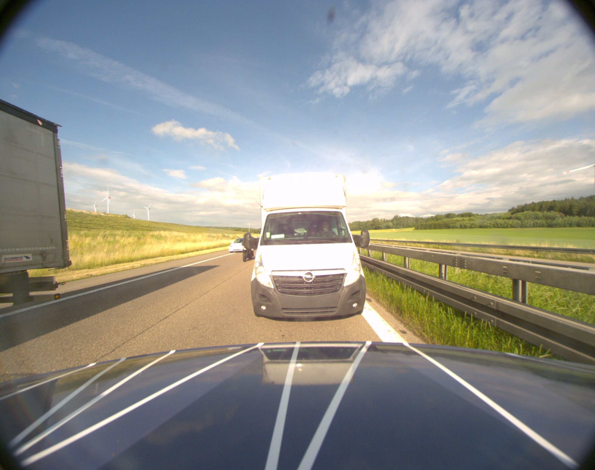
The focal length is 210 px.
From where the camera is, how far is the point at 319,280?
129 inches

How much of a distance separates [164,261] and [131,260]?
271cm

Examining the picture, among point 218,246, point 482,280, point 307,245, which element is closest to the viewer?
point 482,280

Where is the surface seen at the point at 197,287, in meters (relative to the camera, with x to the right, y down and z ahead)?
(-3.40, 1.68, 7.03)

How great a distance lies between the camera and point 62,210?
14.4 ft

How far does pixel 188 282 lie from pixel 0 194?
508cm

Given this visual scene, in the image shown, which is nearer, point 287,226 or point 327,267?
point 327,267

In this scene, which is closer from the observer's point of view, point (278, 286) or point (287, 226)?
point (278, 286)

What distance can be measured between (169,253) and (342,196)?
65.9 feet

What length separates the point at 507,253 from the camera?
16061 mm

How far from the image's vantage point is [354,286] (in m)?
3.46

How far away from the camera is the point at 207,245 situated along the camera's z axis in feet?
93.7

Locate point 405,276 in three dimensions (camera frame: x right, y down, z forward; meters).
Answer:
(2.38, 0.89, 4.68)

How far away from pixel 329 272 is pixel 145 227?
72477 mm

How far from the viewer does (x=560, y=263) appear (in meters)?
12.1

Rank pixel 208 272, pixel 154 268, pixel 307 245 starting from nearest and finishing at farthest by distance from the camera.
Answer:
pixel 307 245 → pixel 208 272 → pixel 154 268

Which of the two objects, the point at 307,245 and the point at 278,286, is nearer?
the point at 278,286

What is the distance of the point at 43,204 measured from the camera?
4048 mm

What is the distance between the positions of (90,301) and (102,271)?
304 inches

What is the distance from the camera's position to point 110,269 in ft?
40.8

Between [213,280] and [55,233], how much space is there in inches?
180

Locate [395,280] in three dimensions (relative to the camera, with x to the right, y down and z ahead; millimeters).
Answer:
(2255, 998, 4868)

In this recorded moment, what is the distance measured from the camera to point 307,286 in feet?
10.5
